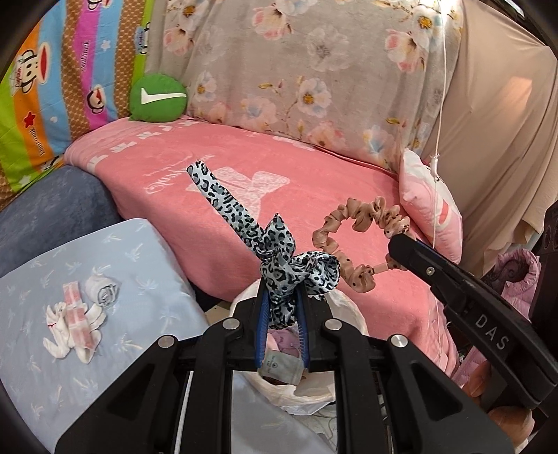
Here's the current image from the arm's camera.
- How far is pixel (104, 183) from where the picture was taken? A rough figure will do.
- 54 cm
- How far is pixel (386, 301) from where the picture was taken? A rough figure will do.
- 39 cm
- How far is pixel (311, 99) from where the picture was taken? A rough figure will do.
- 80 cm
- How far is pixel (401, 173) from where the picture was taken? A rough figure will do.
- 68 cm
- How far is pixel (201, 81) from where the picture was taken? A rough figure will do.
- 86 cm
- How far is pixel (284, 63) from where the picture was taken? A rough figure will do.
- 72 cm
